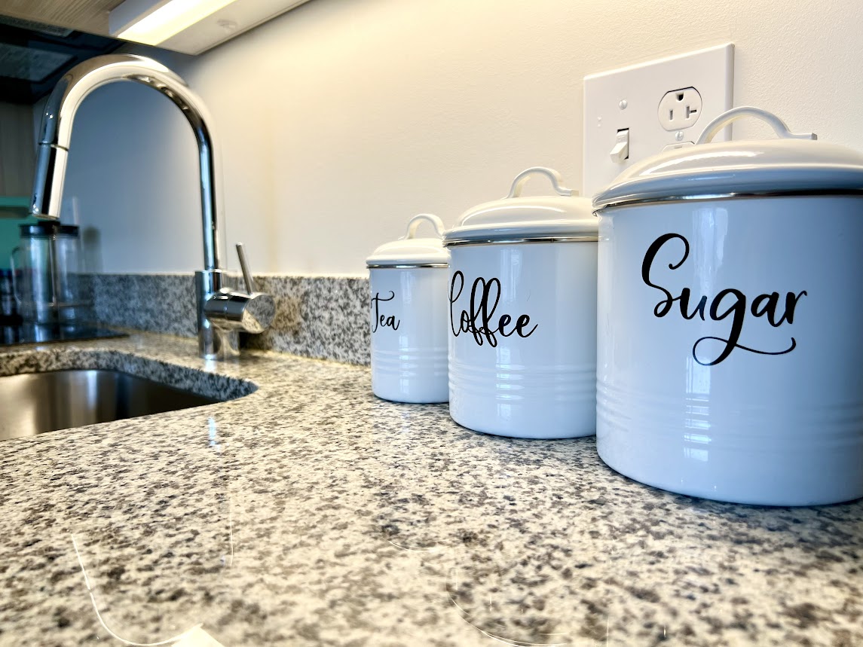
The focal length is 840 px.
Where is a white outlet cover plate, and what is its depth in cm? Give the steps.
Pixel: (646, 108)
Opposite edges: (583, 150), (733, 53)
Size in the image = √((733 - 583)² + (150 - 53)²) = 179 px
True size ≈ 13.3 cm
Depth = focal length · true size / size in the image = 840 · 13.3 / 179 = 62.4 cm
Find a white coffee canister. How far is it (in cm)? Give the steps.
Pixel: (524, 315)
Opposite edges: (521, 437), (527, 170)
Size in the image = √((527 - 521)² + (437 - 170)²) = 267 px
True size ≈ 17.1 cm
Depth = focal length · true size / size in the image = 840 · 17.1 / 267 = 53.8 cm
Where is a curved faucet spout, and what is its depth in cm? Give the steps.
Pixel: (212, 279)
Opposite edges: (74, 67), (250, 331)
Size in the image = √((250 - 74)² + (331 - 67)²) = 317 px
True size ≈ 33.5 cm
Depth = focal length · true size / size in the image = 840 · 33.5 / 317 = 88.8 cm
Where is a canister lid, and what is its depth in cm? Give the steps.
Pixel: (528, 217)
Opposite edges: (444, 236), (590, 208)
Size in the image = √((590 - 444)² + (236 - 208)²) = 149 px
True size ≈ 9.4 cm
Depth = focal length · true size / size in the image = 840 · 9.4 / 149 = 53.0 cm
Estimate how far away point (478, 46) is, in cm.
73.5
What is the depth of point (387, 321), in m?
0.657
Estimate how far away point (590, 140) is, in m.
0.654
